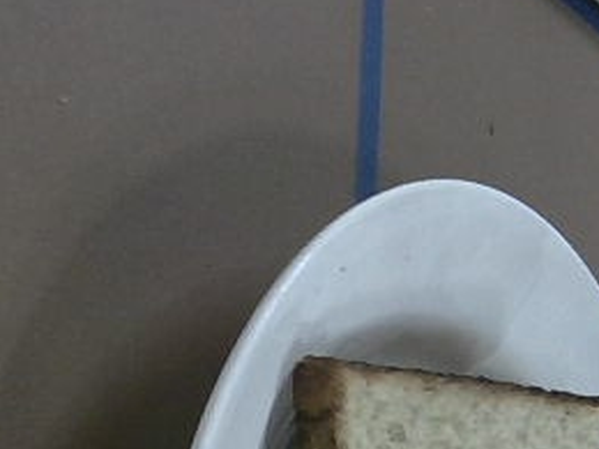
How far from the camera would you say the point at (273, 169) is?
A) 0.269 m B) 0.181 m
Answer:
A) 0.269 m
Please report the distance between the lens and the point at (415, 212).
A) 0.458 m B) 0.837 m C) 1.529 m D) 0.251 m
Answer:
D) 0.251 m
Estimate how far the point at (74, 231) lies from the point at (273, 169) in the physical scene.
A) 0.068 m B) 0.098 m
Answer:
A) 0.068 m
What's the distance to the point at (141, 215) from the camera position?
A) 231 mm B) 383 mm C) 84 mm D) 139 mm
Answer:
A) 231 mm
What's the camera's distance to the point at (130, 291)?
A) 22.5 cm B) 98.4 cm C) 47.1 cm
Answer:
A) 22.5 cm
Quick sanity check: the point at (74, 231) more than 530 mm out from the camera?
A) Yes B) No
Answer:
B) No
